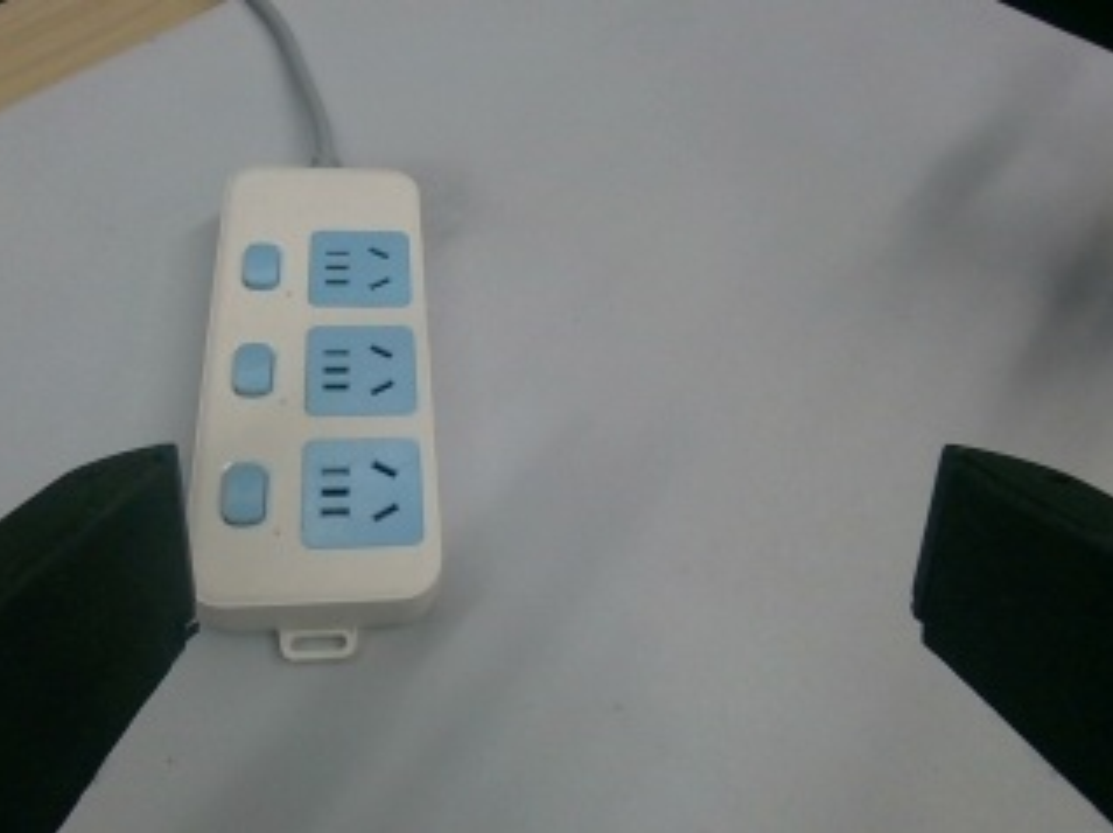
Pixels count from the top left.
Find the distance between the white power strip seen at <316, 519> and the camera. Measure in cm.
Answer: 21.8 centimeters.
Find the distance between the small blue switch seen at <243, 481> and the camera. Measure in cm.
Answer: 21.9 centimeters.
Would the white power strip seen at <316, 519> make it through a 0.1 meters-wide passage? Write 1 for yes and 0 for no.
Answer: 1
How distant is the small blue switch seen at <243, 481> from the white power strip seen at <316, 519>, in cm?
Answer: 2.4 centimeters.
